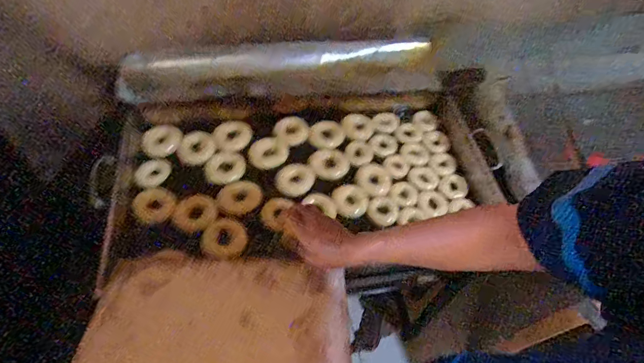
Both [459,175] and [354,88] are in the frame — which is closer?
[459,175]

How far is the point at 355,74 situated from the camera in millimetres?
1079

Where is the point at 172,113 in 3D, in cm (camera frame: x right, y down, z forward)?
(-38.5, -17.6, 96.8)

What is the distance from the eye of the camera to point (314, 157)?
973 mm

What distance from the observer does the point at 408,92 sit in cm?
111.4

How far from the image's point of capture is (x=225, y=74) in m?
0.985

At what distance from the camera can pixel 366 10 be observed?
982 mm

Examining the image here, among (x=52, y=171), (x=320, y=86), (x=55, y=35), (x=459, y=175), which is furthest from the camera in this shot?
(x=320, y=86)

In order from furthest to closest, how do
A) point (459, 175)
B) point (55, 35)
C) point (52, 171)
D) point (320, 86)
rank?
point (320, 86), point (459, 175), point (55, 35), point (52, 171)

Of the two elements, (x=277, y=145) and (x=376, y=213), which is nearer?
(x=376, y=213)

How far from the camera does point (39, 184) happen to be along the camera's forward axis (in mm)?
697

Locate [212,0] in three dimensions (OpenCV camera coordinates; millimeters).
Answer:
(-265, -435, 903)

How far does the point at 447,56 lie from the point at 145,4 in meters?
0.788

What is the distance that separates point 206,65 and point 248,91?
0.122 m

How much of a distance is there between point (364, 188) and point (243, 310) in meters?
0.421

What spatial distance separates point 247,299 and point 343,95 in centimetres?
67.0

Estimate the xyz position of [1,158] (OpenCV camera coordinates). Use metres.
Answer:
(-0.565, -0.041, 0.660)

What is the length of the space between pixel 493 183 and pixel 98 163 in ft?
2.930

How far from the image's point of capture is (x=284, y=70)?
106.2cm

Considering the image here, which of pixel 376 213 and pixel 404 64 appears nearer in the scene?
pixel 376 213

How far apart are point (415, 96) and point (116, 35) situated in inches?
31.66

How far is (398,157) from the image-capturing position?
1.015 m

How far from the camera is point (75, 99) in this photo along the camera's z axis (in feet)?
2.836
